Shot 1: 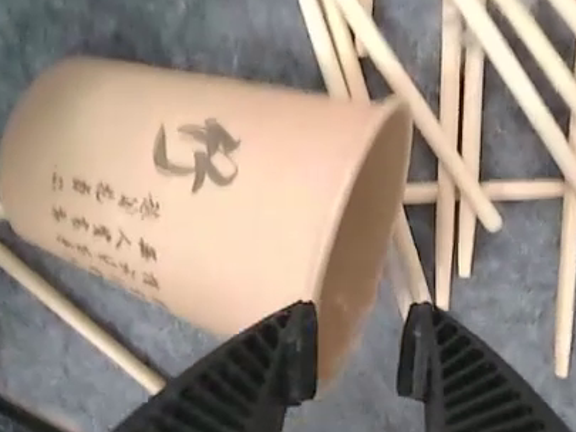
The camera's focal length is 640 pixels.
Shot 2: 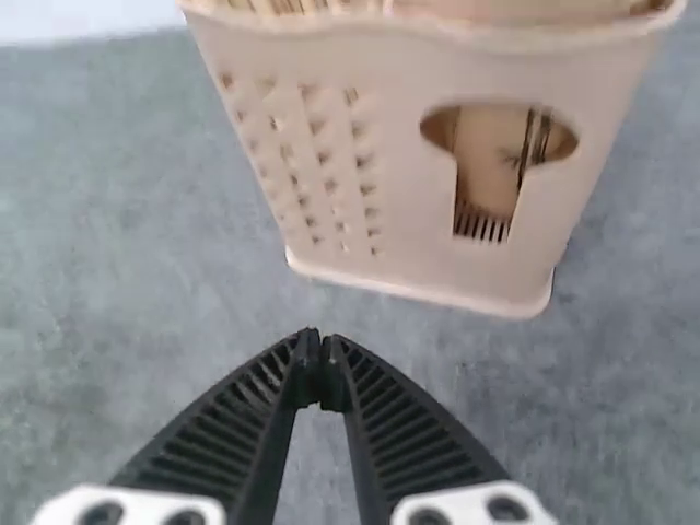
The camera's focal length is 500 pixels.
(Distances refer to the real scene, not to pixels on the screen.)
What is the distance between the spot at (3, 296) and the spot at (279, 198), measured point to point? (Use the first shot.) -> 14.0 centimetres
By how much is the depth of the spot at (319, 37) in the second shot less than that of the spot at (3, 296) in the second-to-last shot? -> 10.7 centimetres
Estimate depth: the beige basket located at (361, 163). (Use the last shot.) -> 17.4 centimetres
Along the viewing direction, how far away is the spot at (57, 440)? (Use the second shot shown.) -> 24.3 centimetres
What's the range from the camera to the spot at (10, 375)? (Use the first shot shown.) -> 24.6 centimetres
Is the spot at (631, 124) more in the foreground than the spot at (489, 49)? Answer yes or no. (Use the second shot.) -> No
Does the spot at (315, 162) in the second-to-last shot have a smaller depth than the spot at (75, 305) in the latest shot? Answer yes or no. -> Yes
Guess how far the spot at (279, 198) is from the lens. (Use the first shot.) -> 14.0 centimetres
